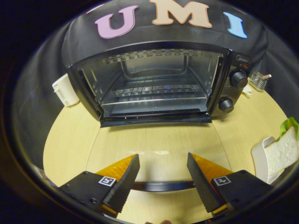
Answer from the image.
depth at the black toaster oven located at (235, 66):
0.109 metres.
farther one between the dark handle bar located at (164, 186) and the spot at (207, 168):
The dark handle bar located at (164, 186).
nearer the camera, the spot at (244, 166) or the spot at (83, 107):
The spot at (244, 166).
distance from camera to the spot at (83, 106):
0.379 metres.
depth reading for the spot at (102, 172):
0.082 metres.
